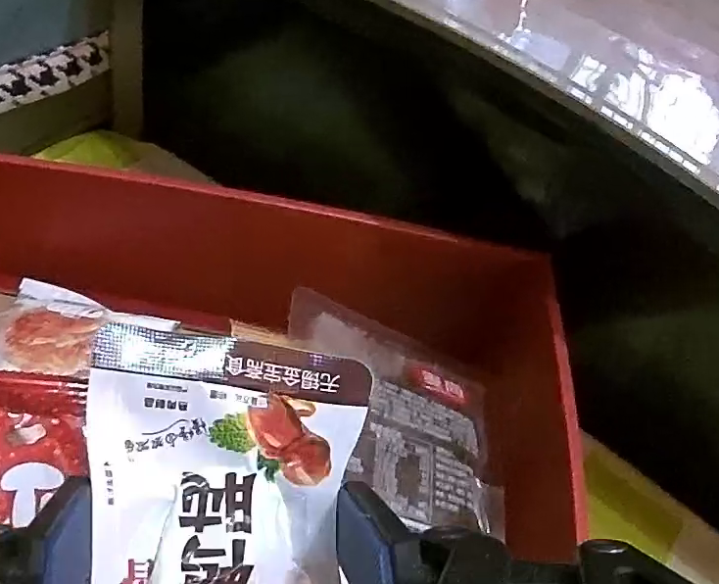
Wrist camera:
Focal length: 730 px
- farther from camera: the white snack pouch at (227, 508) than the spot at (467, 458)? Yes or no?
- no
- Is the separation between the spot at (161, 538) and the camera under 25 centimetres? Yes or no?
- yes
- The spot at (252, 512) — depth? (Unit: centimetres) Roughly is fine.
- Close to 14 centimetres.
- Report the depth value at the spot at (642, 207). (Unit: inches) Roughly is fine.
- 9 inches from the camera.
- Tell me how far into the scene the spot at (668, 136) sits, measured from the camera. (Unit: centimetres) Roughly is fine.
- I'd estimate 22 centimetres.
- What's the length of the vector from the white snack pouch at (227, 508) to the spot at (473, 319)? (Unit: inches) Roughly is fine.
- roughly 7 inches
